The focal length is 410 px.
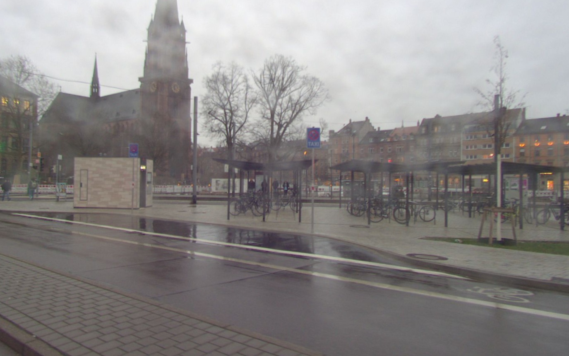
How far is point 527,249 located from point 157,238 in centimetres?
966

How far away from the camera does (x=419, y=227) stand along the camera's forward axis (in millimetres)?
17070

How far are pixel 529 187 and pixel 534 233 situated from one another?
11644 millimetres

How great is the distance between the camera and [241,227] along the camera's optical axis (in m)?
14.1

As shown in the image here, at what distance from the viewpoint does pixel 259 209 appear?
1937 centimetres

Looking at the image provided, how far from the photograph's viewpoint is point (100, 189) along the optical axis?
21.9m

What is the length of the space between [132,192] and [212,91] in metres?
48.3

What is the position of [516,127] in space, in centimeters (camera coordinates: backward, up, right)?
(-1185, 132, 619)

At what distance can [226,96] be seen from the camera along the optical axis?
6817 cm

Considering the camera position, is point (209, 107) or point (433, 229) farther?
point (209, 107)

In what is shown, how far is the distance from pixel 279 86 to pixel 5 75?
137 ft

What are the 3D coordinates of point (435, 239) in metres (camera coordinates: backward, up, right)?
(-13.47, -1.85, 4.62)

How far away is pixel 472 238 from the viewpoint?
14117mm

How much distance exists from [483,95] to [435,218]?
9.11 meters

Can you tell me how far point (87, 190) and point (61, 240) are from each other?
12.9m

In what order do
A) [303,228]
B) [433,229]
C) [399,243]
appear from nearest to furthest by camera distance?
1. [399,243]
2. [303,228]
3. [433,229]

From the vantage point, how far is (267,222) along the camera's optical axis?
17.3m

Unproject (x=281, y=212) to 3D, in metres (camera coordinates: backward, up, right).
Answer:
(-22.61, -1.82, -0.21)

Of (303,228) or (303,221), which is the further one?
(303,221)

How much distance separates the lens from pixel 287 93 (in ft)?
207

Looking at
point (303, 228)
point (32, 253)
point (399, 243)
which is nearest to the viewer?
point (399, 243)

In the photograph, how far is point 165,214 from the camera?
19.7 m

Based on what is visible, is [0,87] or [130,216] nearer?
[130,216]
